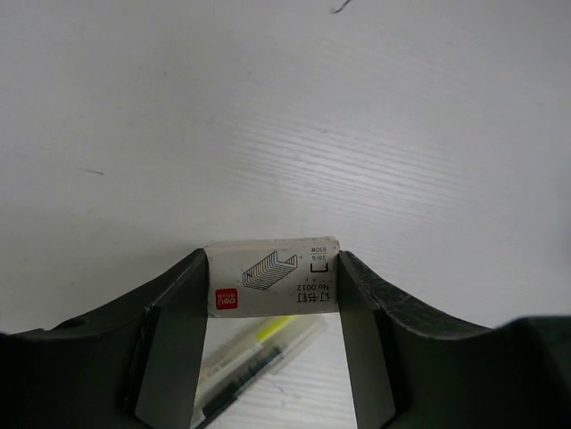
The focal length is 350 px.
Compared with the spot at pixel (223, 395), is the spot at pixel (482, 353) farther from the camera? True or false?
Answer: false
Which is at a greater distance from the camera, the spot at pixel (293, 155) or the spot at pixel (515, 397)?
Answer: spot at pixel (293, 155)
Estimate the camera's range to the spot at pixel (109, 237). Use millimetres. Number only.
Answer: 186
